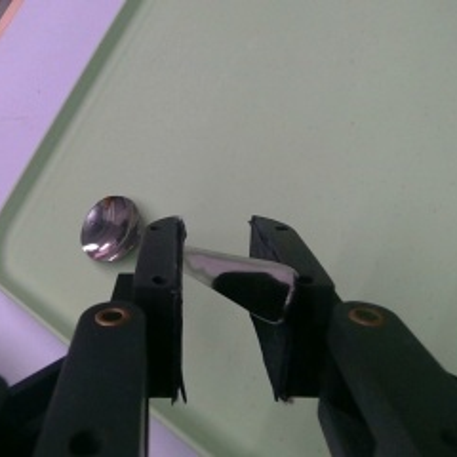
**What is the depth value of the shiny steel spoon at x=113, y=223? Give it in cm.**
21.1 cm

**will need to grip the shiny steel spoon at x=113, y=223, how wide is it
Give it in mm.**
35 mm

